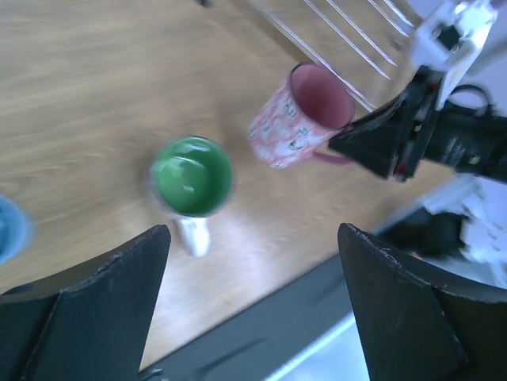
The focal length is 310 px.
The lateral move that lines the hand up with the pink mug @ (282, 119) is 1.3 inches right.
Relative to the camera, the pink mug @ (282, 119) sits at a depth of 13.6 inches.
